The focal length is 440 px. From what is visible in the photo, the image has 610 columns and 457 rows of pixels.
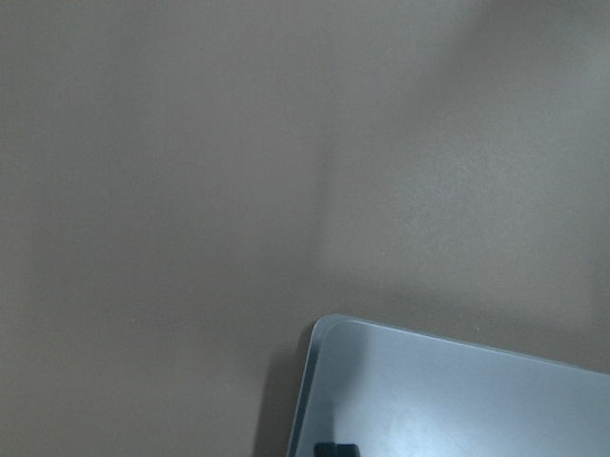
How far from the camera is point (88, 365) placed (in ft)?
0.623

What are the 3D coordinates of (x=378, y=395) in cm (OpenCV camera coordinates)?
(3.3, 7.3, 19.8)

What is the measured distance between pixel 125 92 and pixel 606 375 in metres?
0.271

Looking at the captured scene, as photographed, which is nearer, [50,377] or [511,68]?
[50,377]

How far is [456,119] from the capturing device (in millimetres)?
236

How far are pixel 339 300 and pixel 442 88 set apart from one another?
0.418ft

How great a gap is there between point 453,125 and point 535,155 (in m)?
0.048

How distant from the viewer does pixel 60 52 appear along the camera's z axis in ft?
0.702

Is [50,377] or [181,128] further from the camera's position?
[181,128]

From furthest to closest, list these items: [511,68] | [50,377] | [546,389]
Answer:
[511,68], [546,389], [50,377]

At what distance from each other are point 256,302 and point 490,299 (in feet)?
0.378

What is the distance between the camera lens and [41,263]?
0.195 meters

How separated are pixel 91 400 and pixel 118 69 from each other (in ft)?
0.503

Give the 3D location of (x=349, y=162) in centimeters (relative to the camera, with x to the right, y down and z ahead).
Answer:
(2.2, -3.5, 22.3)

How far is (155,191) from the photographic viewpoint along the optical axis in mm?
208

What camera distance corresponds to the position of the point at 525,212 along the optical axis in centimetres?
23.1

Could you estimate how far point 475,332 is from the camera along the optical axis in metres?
0.215

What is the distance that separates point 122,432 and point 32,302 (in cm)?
6.8

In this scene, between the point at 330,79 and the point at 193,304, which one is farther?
the point at 330,79

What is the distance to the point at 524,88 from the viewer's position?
246 millimetres

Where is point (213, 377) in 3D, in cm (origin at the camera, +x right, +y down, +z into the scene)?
(-4.0, 6.5, 19.6)

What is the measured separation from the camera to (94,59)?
0.216m

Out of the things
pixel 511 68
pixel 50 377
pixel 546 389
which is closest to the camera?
pixel 50 377
